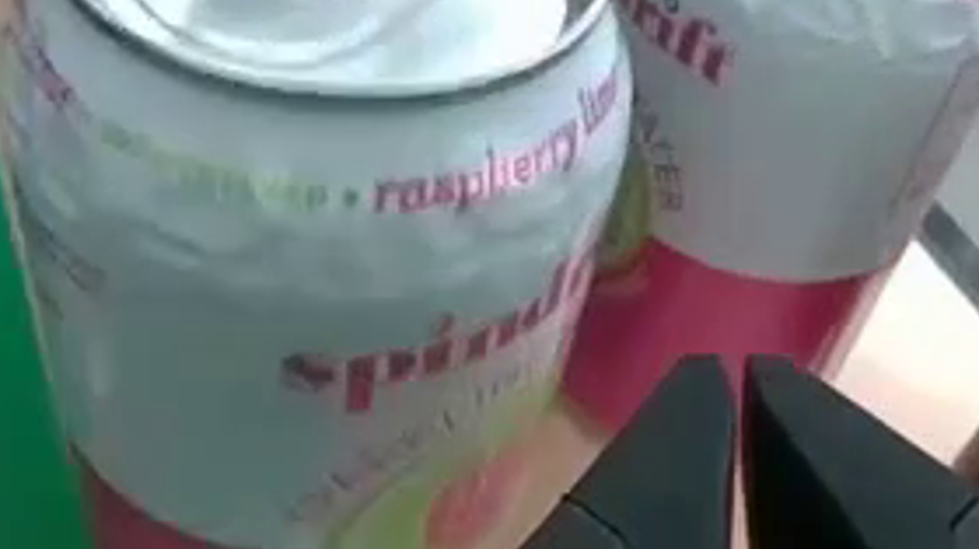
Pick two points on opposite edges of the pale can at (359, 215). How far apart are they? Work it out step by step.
Physical span ≈ 5.5 cm
Edges: (19, 215), (603, 215)
Span in pixels = 603 − 19 = 584 px
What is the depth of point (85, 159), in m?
0.098
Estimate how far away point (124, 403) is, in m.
0.118
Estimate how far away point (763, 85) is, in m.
0.159
